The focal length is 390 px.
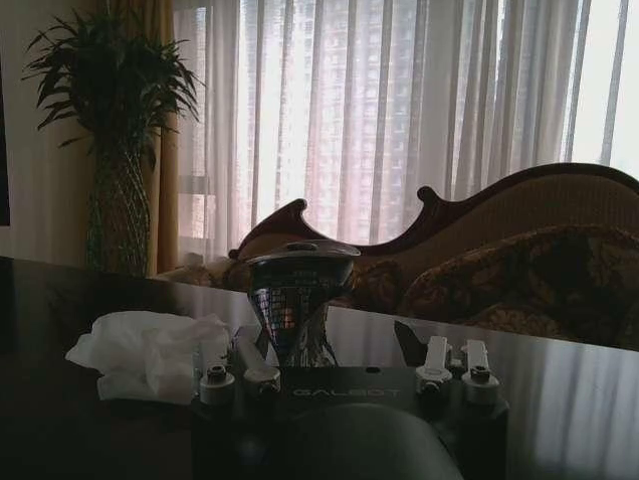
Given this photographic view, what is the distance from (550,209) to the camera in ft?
4.512

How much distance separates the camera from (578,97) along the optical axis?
189.7 centimetres

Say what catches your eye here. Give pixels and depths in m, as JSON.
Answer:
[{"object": "larger wad", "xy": [149, 352], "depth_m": 0.238}]

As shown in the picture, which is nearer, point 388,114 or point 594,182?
point 594,182

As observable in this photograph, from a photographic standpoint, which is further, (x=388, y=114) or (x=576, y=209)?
(x=388, y=114)

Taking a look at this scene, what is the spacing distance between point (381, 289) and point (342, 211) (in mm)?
945

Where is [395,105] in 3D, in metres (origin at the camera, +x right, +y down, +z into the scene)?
(0.416, -0.738, 2.156)

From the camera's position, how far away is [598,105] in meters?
1.876

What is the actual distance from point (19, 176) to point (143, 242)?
3.044 ft

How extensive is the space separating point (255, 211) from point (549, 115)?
1.678 metres

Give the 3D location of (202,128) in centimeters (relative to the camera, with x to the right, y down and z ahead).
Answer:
(-77.1, -73.7, 258.4)

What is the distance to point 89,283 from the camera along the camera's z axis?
481 mm

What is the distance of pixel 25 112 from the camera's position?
222.5 cm

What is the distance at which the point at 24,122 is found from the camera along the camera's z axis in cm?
222.6

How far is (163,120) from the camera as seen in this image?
1.985 metres

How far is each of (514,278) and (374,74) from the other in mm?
1434

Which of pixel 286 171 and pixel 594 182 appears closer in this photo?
pixel 594 182

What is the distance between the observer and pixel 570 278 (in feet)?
3.827
